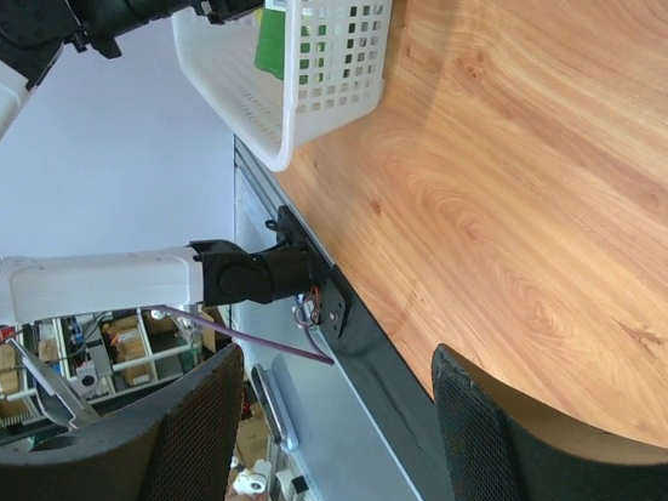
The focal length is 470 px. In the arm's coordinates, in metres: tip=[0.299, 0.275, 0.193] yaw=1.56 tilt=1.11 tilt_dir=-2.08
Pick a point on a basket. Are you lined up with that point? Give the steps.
Basket: at (330, 85)
Spot straight below the gripper: (661, 255)
Gap right in the image ~ -0.226 m
Gap up in the image ~ 0.076 m
Image right, in the arm's axes = (cos(yaw), sin(yaw)) = (cos(1.56), sin(1.56)) = (0.011, 1.000)
Image up, in the arm's axes = (-sin(yaw), cos(yaw)) = (-1.000, 0.011)
Move = gap right * image right + gap up * image up = -0.226 * (0.011, 1.000) + 0.076 * (-1.000, 0.011) = (-0.078, -0.225) m
Goal = tip + move = (0.299, 0.275) + (-0.078, -0.225) = (0.221, 0.050) m
Distance to move = sqrt((-0.078)**2 + (-0.225)**2) = 0.238 m
Lined up (within 0.02 m)? 0.238 >= 0.02, so no
